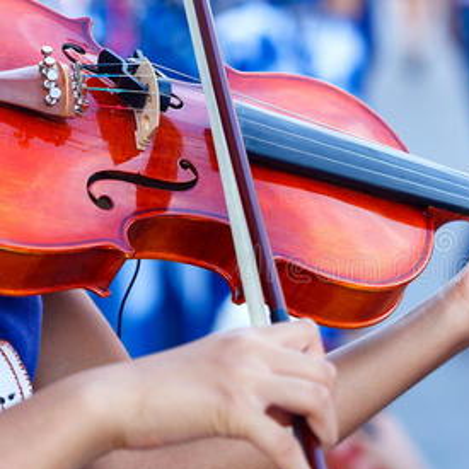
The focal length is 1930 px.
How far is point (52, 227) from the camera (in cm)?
99.4
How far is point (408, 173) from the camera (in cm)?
109.9
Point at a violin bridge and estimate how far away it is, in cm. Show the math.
Position in the image: (150, 104)
Opposite edges: (145, 149), (147, 58)
Size in the image = √((147 - 145)² + (149 - 58)²) = 91 px
Physical size ≈ 4.9 cm
Depth = focal length · physical size / size in the image = 1930 · 4.9 / 91 = 103.9 cm
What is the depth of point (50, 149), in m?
1.022
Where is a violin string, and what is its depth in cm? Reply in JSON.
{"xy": [360, 138], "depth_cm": 111.9}
